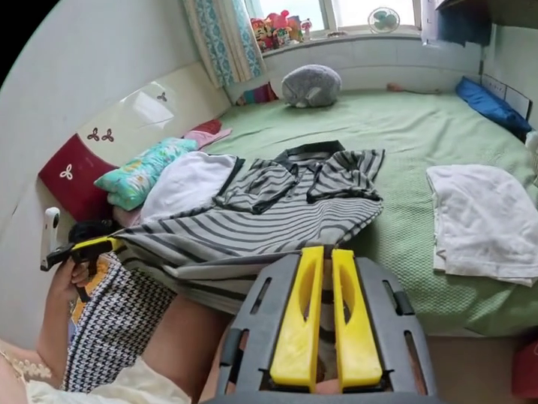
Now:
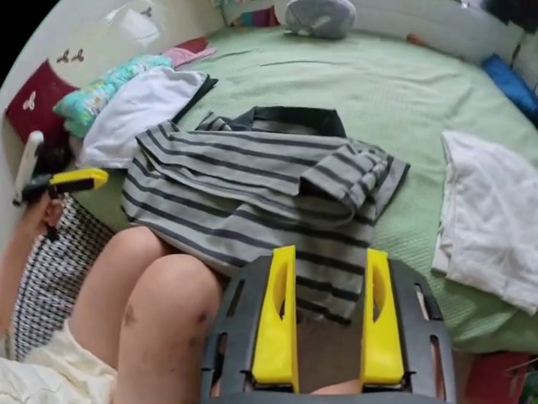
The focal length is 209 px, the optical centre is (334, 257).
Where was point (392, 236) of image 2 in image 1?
[398, 254]
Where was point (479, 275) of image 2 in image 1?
[470, 265]
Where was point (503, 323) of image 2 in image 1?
[505, 299]
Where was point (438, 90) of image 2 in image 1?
[419, 133]
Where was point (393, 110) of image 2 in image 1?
[386, 162]
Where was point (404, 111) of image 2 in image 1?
[394, 161]
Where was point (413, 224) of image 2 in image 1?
[414, 243]
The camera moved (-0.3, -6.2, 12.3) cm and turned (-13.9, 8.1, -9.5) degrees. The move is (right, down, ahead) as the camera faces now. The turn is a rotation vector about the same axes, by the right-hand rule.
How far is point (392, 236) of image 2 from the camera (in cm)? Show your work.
Match in image 1: (398, 254)
Lens distortion: small
With the camera's turn undone = (398, 254) rotated by (13.9, -8.1, 9.5) degrees = (372, 212)
Shift in y = 212 - 236 = -24 px
Pixels from centre = 212 - 257 = -45 px
Depth = (focal length * move down - pixels from centre * move ahead) / shift = (209 * (-6.2) - (-45) * 12.3) / (-24) = (-1295.8 - (-553.5)) / (-24) = -742.3 / (-24) = 30.9 cm
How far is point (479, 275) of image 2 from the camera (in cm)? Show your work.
Match in image 1: (470, 265)
Lens distortion: too large to triangulate
Depth by eye ≈ 27.3 cm
